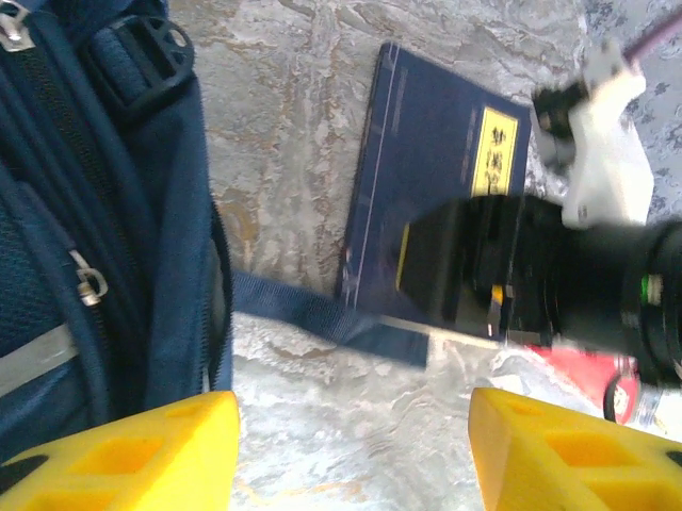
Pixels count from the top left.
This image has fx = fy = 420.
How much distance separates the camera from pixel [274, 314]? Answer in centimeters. 22.8 cm
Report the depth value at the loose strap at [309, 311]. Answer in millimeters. 236 mm
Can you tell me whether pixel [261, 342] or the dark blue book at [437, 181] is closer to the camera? pixel [261, 342]
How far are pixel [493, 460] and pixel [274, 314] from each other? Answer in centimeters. 16.4 cm
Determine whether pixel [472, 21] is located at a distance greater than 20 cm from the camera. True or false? true
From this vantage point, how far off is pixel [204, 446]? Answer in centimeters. 7.4 cm
